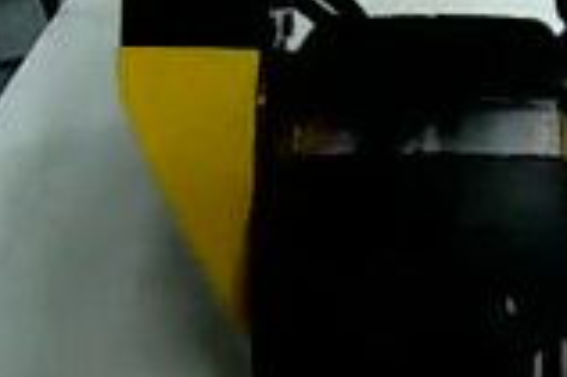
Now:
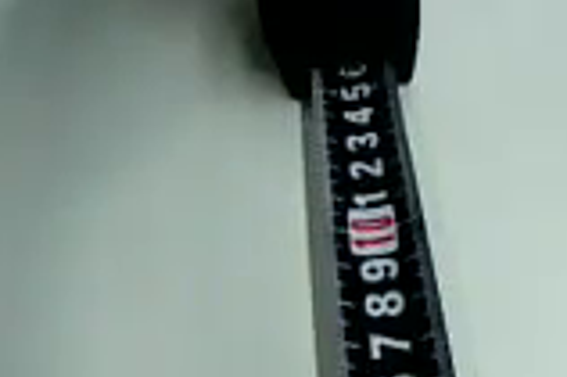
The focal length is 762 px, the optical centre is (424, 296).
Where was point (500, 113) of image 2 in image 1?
out of view
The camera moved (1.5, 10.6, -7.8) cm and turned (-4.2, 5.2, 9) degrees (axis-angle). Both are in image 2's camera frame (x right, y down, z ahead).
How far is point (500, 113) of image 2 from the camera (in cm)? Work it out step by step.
Match in image 1: out of view, so can't triangulate
Depth ≈ 20.3 cm
